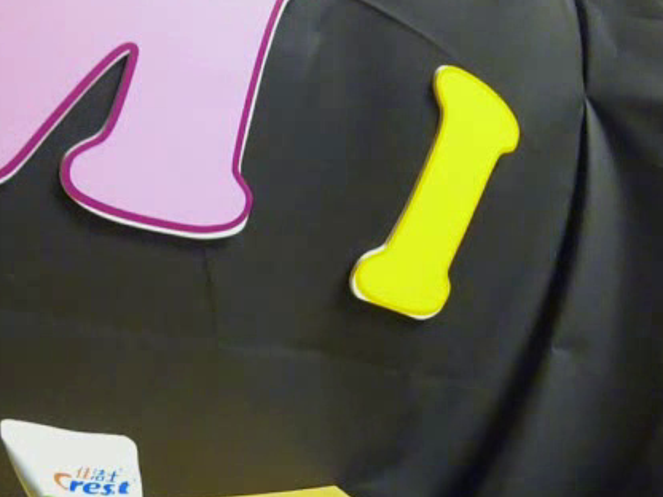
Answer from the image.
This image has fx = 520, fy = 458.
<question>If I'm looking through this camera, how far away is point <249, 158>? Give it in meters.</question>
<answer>0.372 meters</answer>
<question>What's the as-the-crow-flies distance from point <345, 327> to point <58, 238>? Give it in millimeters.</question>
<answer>285 millimeters</answer>
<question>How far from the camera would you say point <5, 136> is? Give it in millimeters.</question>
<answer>257 millimeters</answer>
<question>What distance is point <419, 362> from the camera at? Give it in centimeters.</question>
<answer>58.5 centimeters</answer>
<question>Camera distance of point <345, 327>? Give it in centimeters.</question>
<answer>49.0 centimeters</answer>
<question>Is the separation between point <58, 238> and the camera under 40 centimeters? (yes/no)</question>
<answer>yes</answer>
